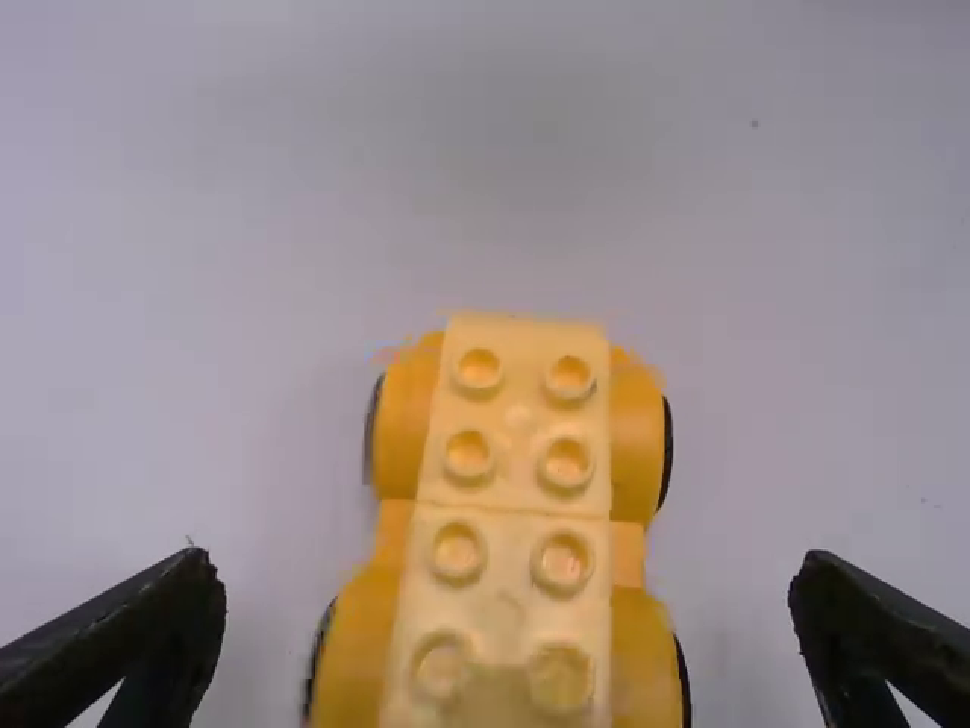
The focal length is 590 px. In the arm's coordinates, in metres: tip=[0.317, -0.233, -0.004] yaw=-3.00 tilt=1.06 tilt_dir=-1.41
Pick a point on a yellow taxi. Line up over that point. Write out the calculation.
Yellow taxi: pixel (516, 457)
Going straight down, the gripper lands at: (500, 584)
Error right in the picture ≈ 0.003 m
Error up in the picture ≈ 0.019 m
Picture right, in the arm's axes = (cos(yaw), sin(yaw)) = (cos(-3.00), sin(-3.00)) = (-0.990, -0.141)
Picture up, in the arm's axes = (-sin(yaw), cos(yaw)) = (0.141, -0.990)
Move = error right × picture right + error up × picture up = 0.003 × (-0.990, -0.141) + 0.019 × (0.141, -0.990) = (0.000, -0.019) m
Goal = tip + move = (0.317, -0.233) + (0.000, -0.019) = (0.317, -0.252) m
Distance to move = √(0.000² + (-0.019)²) = 0.019 m
Already lined up (within 0.02 m)? 0.019 < 0.02, so yes
